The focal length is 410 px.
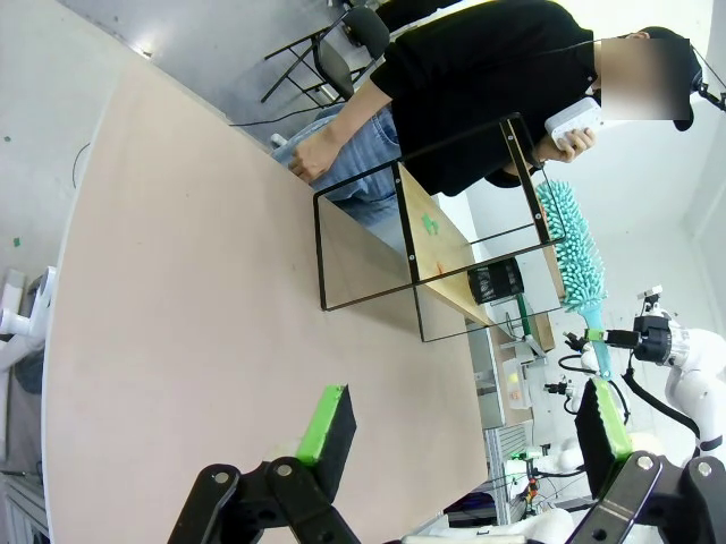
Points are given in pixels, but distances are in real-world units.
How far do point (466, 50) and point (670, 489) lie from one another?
0.887m

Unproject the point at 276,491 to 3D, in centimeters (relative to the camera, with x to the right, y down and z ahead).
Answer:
(-1.9, 5.1, 9.0)

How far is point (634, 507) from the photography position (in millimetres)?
66

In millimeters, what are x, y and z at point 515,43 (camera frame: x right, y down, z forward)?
(349, -512, 738)

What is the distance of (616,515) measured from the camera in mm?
65

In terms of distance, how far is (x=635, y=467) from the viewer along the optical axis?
76 mm

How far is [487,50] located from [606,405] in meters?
0.864

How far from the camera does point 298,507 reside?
0.278 ft

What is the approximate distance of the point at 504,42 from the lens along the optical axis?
0.736 m

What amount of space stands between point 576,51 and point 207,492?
1.003 meters

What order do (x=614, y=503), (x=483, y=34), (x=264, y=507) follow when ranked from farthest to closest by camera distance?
(x=483, y=34)
(x=264, y=507)
(x=614, y=503)

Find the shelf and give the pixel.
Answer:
[431, 227]

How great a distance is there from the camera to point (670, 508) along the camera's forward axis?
72mm

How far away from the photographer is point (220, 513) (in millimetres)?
84

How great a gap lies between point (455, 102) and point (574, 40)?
327mm

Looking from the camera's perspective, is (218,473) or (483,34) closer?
(218,473)

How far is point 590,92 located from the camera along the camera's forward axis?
0.786 meters

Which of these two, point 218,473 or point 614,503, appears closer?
point 614,503
